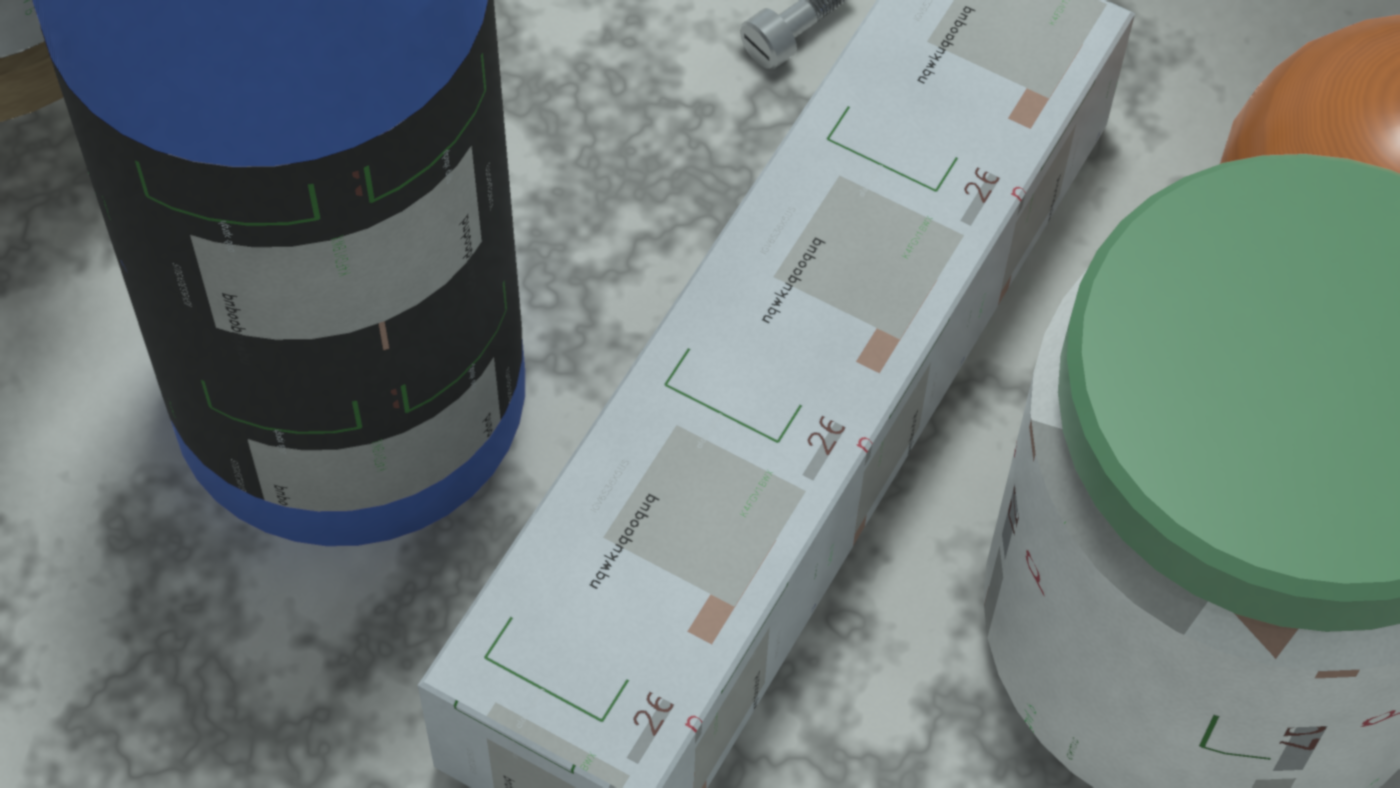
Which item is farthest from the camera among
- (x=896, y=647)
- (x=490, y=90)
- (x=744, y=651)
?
(x=896, y=647)

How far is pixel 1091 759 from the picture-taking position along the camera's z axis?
0.48 meters

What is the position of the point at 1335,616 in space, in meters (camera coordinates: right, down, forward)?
(0.094, 0.033, 0.408)

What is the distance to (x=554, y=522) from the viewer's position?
471mm

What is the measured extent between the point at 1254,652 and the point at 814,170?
0.443ft

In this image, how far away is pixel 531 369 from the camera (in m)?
0.53

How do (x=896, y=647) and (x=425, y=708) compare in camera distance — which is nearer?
(x=425, y=708)

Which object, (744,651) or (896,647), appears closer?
(744,651)

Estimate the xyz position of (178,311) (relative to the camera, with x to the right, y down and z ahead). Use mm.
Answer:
(-84, -13, 446)

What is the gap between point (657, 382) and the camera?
0.48 metres

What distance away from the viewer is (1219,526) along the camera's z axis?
16.01 inches

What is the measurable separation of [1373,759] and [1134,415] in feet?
0.29

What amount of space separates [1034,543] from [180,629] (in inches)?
6.32

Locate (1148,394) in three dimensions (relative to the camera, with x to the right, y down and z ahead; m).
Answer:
(0.068, 0.000, 0.417)

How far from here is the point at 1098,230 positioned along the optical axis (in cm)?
54.7

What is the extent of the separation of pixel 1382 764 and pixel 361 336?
0.19 meters

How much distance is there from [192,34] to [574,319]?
0.554 feet

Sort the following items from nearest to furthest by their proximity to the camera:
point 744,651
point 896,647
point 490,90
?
1. point 490,90
2. point 744,651
3. point 896,647

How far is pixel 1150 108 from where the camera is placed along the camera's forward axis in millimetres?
561

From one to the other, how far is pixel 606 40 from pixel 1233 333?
188mm

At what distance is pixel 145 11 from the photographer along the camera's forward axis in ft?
1.23

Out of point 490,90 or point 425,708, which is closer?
point 490,90

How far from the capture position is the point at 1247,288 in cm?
42.6
